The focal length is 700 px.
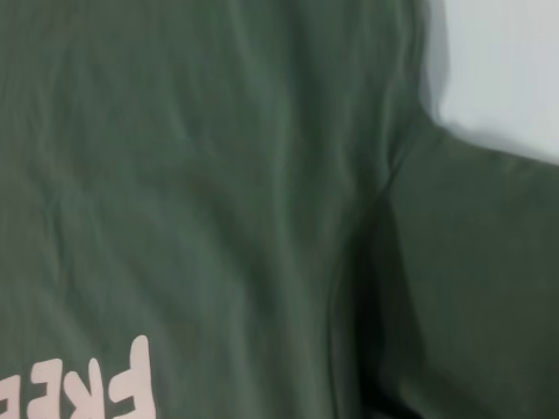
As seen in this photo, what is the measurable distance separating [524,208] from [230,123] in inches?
6.05

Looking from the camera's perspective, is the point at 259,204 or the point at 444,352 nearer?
the point at 444,352

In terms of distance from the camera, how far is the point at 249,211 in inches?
12.41

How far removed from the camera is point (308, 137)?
0.302 metres

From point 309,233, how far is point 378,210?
3.2 centimetres

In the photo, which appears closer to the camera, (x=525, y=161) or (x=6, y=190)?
(x=525, y=161)

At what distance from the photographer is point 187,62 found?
0.379m

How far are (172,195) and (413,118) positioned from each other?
0.141 meters

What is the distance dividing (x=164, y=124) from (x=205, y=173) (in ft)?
0.171

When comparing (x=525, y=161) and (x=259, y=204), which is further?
(x=259, y=204)

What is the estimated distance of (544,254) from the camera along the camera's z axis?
0.752ft

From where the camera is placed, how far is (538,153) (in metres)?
0.238

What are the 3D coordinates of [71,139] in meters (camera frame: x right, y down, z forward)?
(-0.131, -0.044, 0.443)

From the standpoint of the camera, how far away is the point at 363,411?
9.84 inches

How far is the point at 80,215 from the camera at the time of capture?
41.5 centimetres

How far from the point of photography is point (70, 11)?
19.22 inches

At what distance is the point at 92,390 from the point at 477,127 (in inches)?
9.29

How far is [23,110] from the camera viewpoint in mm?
499

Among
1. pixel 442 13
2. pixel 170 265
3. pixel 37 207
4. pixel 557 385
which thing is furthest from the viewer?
pixel 37 207

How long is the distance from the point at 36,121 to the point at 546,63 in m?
0.352

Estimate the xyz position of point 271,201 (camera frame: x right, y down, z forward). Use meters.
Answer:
(-0.004, -0.004, 0.307)

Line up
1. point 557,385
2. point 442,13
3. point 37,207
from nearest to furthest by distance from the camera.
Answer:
point 557,385, point 442,13, point 37,207

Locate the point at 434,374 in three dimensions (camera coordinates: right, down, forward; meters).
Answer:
(0.053, 0.056, 0.242)
